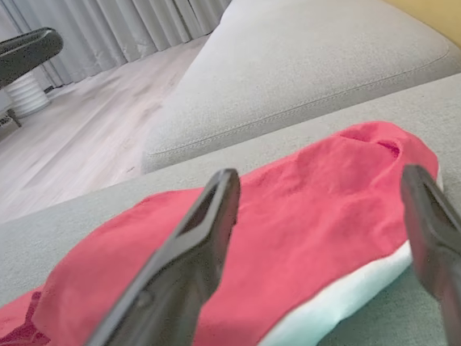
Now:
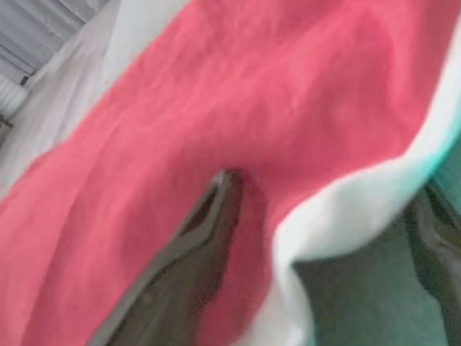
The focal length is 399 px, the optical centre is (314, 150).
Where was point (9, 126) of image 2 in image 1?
[17, 124]
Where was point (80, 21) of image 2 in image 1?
[124, 59]
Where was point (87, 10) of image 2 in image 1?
[134, 53]
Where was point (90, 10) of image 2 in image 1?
[137, 53]
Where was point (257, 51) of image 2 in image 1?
[314, 194]
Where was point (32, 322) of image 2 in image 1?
hidden
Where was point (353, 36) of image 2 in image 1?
[364, 207]
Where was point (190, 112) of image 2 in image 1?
[275, 215]
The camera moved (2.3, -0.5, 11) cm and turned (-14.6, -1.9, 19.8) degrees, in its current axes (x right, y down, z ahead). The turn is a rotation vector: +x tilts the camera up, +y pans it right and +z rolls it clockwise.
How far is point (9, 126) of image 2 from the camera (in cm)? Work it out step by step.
Same point in image 1: (17, 124)
Lens distortion: too large to triangulate
Estimated depth ≈ 271.7 cm
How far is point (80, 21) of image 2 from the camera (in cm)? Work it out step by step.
Same point in image 1: (124, 59)
Lens distortion: small
With the camera's turn undone = (124, 59) rotated by (14.6, 1.9, -19.8) degrees = (88, 23)
Disparity in x = 88 − 80 = 8 px, too small to triangulate
Estimated depth ≈ 335.7 cm
